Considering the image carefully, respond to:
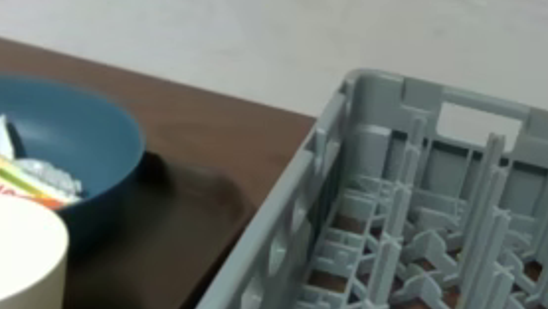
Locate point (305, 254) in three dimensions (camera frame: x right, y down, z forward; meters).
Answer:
(0.019, 0.058, 0.370)

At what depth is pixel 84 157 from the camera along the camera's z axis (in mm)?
472

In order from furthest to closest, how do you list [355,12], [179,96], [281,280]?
[179,96] > [355,12] > [281,280]

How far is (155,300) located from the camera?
0.368 metres

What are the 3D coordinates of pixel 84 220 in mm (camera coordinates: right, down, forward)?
(-105, 38, 376)

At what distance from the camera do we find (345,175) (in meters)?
0.489

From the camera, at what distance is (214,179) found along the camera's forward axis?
1.636 ft

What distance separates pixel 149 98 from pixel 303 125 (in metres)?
0.147

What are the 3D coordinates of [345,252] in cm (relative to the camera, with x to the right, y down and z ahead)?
(4.7, 6.4, 41.0)

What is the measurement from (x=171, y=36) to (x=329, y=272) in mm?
348

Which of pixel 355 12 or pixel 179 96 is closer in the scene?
pixel 355 12

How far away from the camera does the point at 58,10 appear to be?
686mm

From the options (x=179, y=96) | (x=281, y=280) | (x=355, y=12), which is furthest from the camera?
(x=179, y=96)

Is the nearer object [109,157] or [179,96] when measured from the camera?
[109,157]

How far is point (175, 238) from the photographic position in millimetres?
425

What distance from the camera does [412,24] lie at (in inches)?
22.81

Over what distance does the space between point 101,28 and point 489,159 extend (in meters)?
0.423

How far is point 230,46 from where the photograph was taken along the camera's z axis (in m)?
0.643

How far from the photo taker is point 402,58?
1.948 feet

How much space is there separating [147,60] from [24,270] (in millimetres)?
411

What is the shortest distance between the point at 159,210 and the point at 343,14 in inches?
10.32

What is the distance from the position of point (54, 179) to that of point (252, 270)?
8.80 inches
